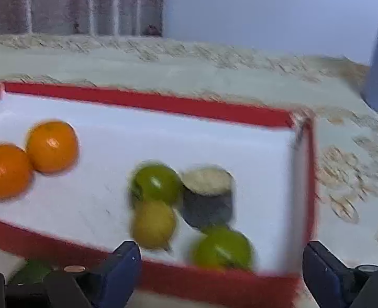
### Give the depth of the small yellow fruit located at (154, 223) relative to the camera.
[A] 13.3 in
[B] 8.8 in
[B] 8.8 in

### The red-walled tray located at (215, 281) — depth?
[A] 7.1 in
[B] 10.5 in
[A] 7.1 in

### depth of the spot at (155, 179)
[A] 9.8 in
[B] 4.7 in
[A] 9.8 in

